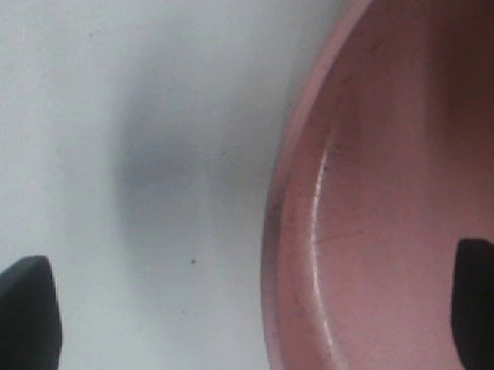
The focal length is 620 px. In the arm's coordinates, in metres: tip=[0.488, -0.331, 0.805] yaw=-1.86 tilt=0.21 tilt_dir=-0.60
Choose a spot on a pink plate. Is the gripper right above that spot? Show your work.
Pink plate: pixel (405, 167)
Spot straight below the gripper: (230, 220)
Gap right in the picture ~ 0.045 m
Gap up in the picture ~ 0.016 m
Picture right, in the arm's axes = (cos(yaw), sin(yaw)) = (cos(-1.86), sin(-1.86)) = (-0.285, -0.958)
Picture up, in the arm's axes = (-sin(yaw), cos(yaw)) = (0.958, -0.285)
Move = gap right * picture right + gap up * picture up = 0.045 * (-0.285, -0.958) + 0.016 * (0.958, -0.285) = (0.003, -0.048) m
Target = tip + move = (0.488, -0.331) + (0.003, -0.048) = (0.491, -0.379) m
Distance to move = sqrt(0.003**2 + (-0.048)**2) = 0.048 m
Lined up (within 0.02 m)? 0.048 >= 0.02, so no
